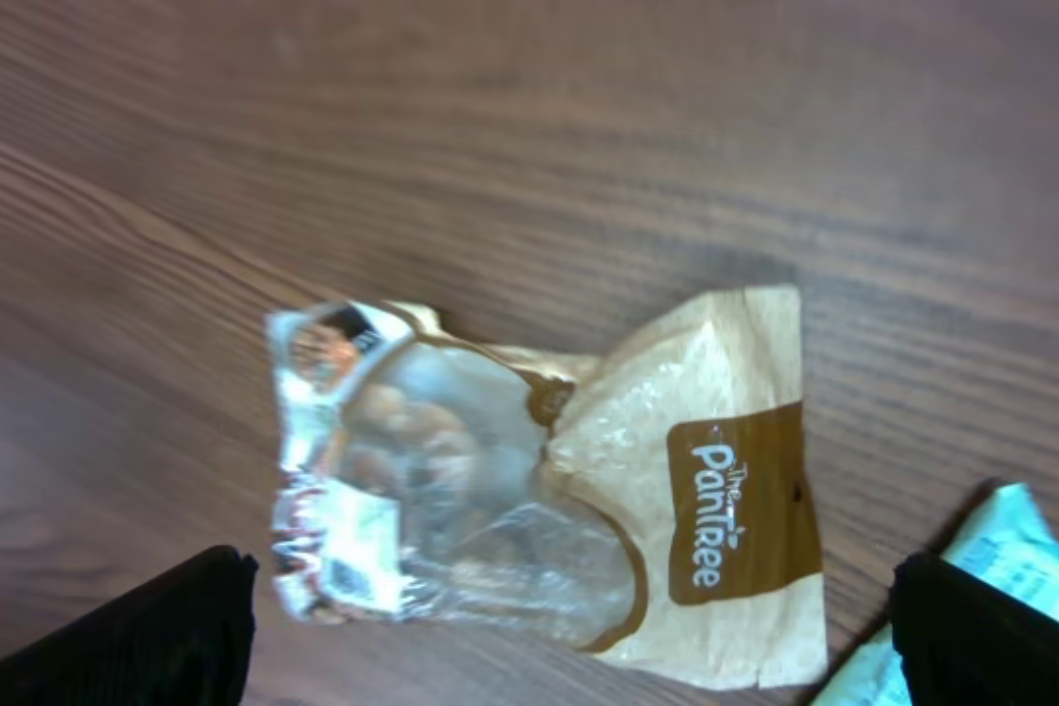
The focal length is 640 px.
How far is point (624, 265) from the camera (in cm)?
26.4
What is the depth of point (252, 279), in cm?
29.2
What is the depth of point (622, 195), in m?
0.264
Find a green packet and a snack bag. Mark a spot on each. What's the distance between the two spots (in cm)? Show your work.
Green packet: at (1007, 548), depth ≈ 21.6 cm
Snack bag: at (548, 493), depth ≈ 23.2 cm
Difference in the image plane ≈ 15.9 cm
Depth difference = 23.2 - 21.6 = 1.6 cm
Total distance = √(difference in the image plane² + depth difference²) = √(15.9² + 1.6²) = 16.0 cm
